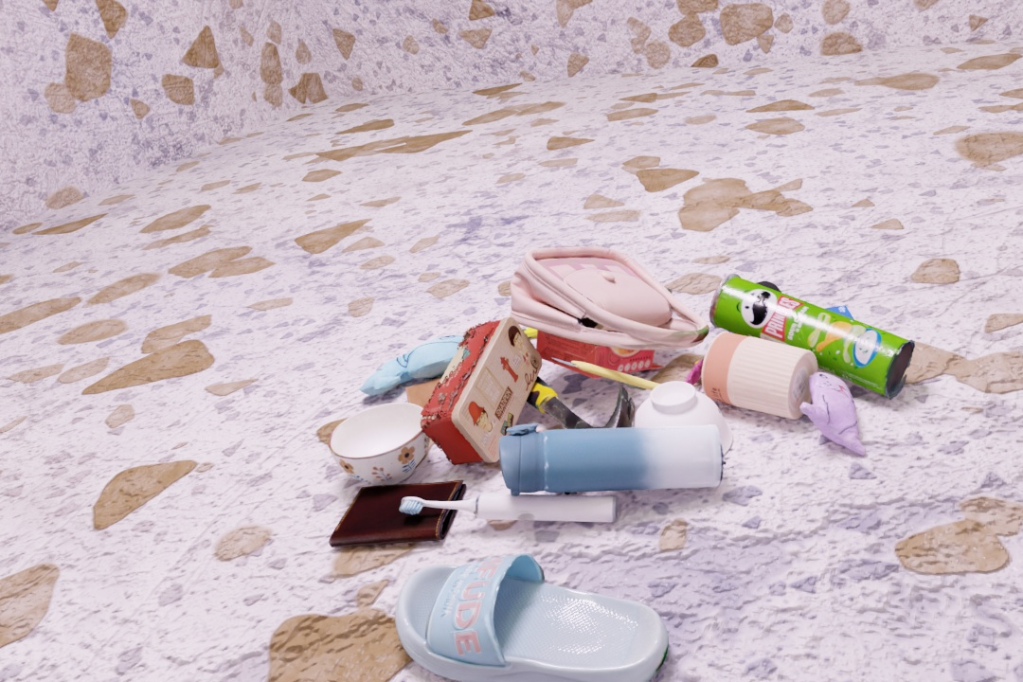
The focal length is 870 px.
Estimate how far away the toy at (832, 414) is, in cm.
92.8
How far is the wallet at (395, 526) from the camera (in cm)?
91.8
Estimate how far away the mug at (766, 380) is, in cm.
99.4
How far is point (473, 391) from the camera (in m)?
0.97
